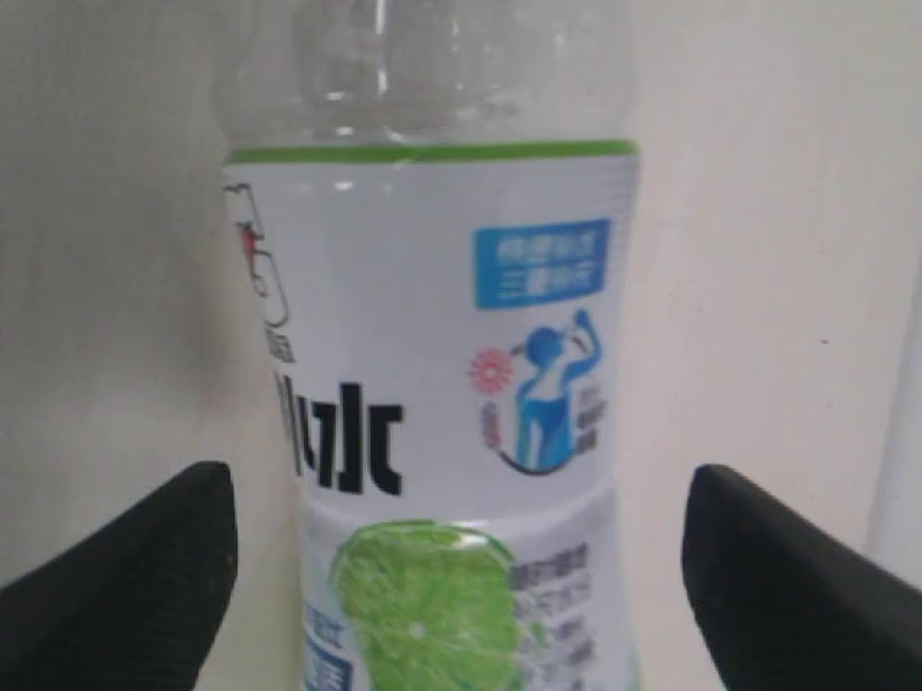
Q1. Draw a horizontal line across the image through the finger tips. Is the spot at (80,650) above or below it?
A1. Below.

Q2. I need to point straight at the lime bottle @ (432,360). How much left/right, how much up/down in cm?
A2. 0.5 centimeters left, 3.2 centimeters up.

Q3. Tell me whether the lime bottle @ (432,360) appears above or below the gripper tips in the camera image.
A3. Above.

